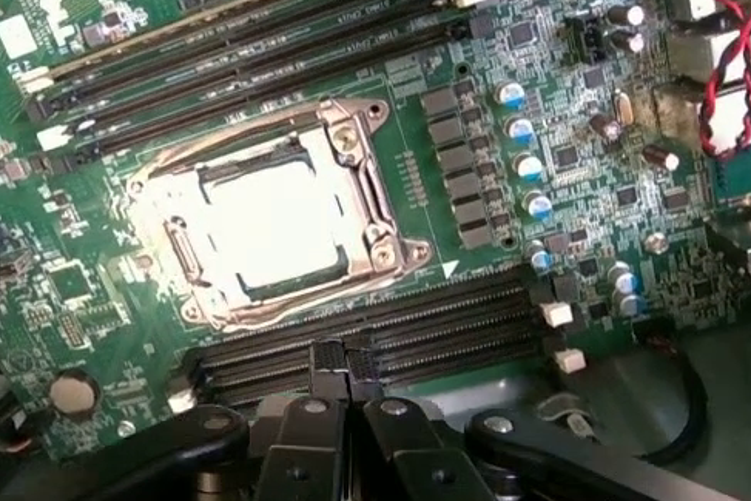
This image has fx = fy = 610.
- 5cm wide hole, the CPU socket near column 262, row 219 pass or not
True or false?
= False.
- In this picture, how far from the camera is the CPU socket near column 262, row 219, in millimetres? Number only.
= 224
